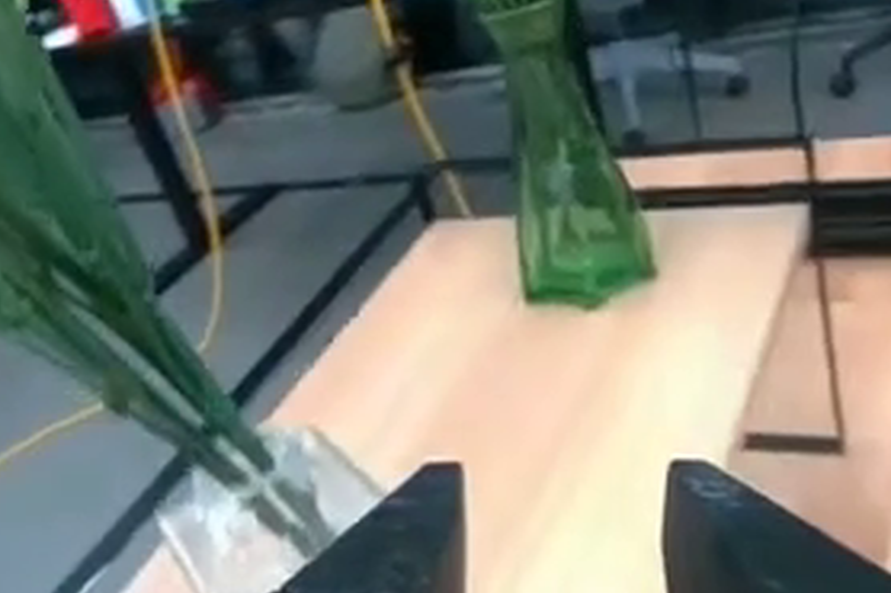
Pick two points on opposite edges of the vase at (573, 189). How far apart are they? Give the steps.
Actual size ≈ 13.2 cm
Opposite edges: (542, 0), (593, 306)
Size in the image = √((593 − 542)² + (306 − 0)²) = 310 px
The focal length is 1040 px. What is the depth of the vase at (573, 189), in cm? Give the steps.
Distance = focal length × actual size ÷ size in the image = 1040 × 13.2 ÷ 310 = 44.3 cm
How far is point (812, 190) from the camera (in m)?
0.750
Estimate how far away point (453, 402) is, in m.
0.423
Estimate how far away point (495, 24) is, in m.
0.395
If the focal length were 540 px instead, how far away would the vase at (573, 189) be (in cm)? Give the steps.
Distance = focal length × actual size ÷ size in the image = 540 × 13.2 ÷ 310 = 23.0 cm
